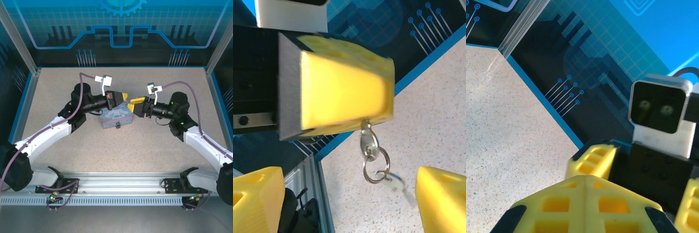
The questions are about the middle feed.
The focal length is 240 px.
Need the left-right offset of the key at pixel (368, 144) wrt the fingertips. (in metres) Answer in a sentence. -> I'd say 0.009 m right.
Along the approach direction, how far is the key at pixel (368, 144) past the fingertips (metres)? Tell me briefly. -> Around 0.015 m to go.
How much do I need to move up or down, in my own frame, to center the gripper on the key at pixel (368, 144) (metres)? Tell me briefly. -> Around 0.005 m up, I think.
